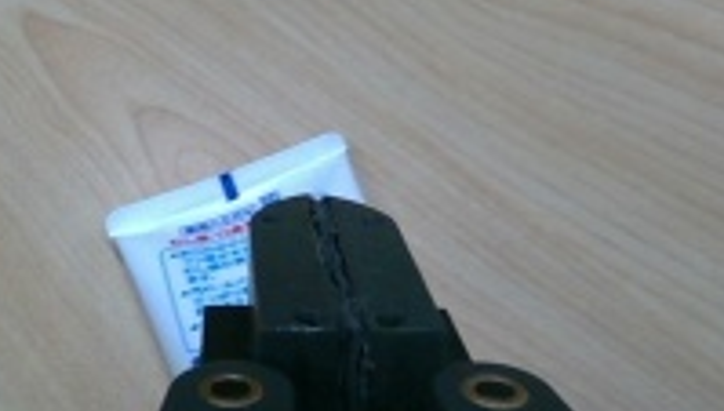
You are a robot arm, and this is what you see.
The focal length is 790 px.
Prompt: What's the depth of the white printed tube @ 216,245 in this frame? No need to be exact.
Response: 7 in

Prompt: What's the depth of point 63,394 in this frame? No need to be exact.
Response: 7 in

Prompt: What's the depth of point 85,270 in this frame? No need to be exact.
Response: 7 in

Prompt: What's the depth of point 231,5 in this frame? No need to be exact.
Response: 9 in

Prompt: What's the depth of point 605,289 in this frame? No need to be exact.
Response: 7 in

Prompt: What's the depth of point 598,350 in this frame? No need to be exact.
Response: 7 in

